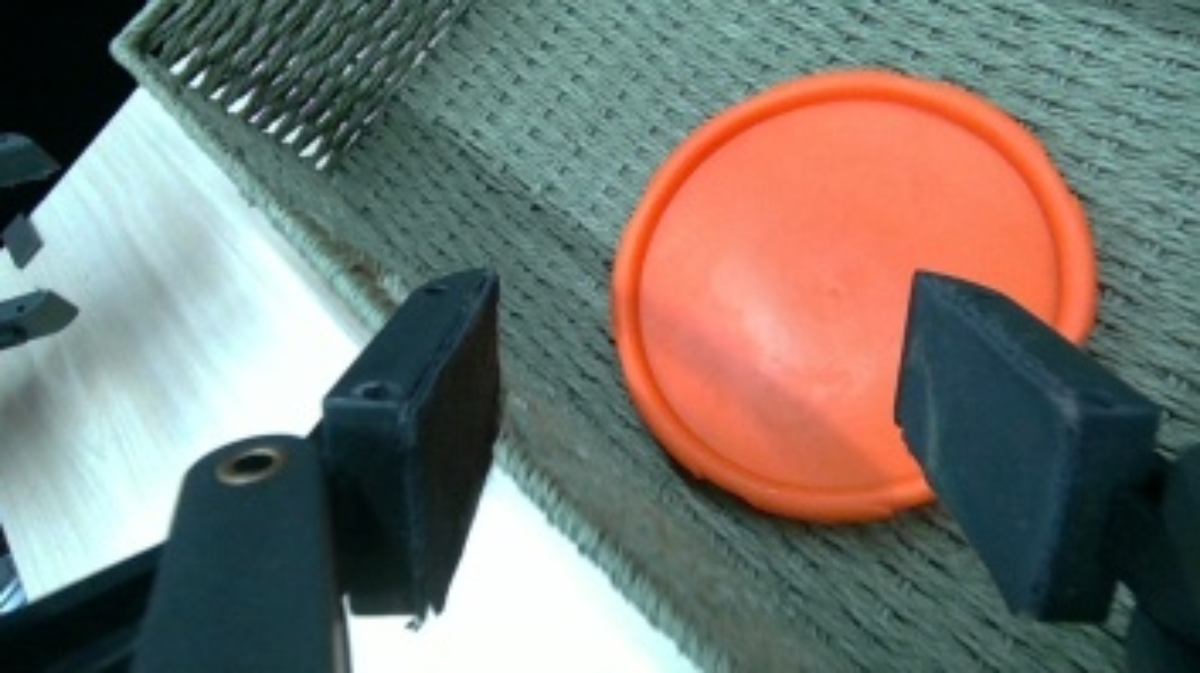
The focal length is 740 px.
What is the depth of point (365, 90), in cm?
36.4
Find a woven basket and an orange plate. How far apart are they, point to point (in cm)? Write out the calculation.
Woven basket: pixel (440, 93), depth ~ 37.0 cm
Orange plate: pixel (861, 178), depth ~ 24.9 cm
Difference across the image ~ 18.2 cm
Depth difference = 37.0 - 24.9 = 12.1 cm
Straight-line distance = sqrt(difference across the image**2 + depth difference**2) = sqrt(18.2**2 + 12.1**2) = 21.9 cm
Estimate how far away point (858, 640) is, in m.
0.216
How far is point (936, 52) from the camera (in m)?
0.274
